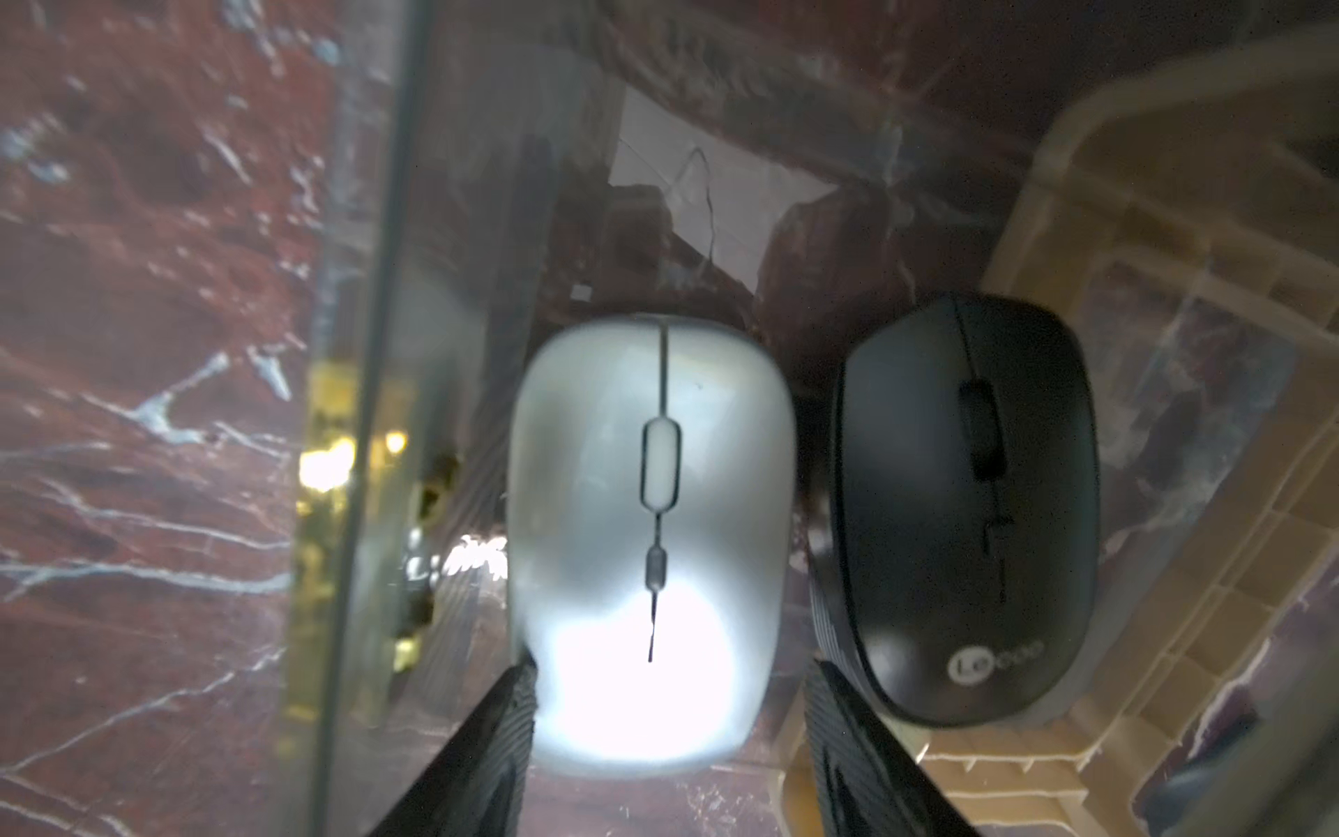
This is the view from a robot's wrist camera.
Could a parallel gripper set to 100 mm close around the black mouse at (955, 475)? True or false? True.
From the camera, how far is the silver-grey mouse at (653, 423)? 89 mm.
